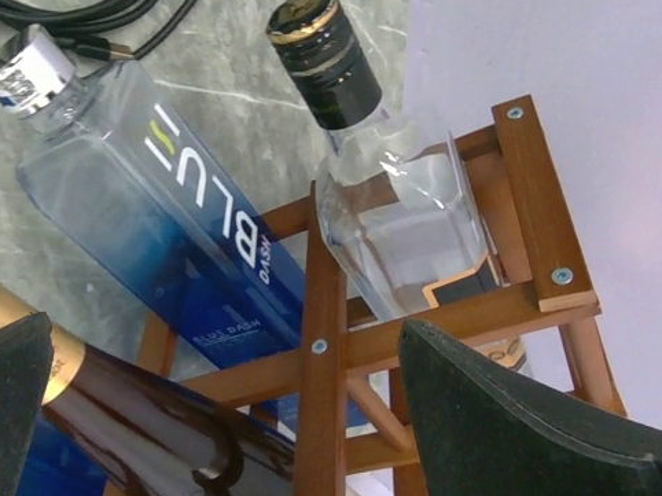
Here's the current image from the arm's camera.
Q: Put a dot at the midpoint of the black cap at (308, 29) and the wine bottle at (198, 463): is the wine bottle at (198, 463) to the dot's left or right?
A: Left.
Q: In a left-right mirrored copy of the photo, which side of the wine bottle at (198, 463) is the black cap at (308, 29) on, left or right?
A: Left.
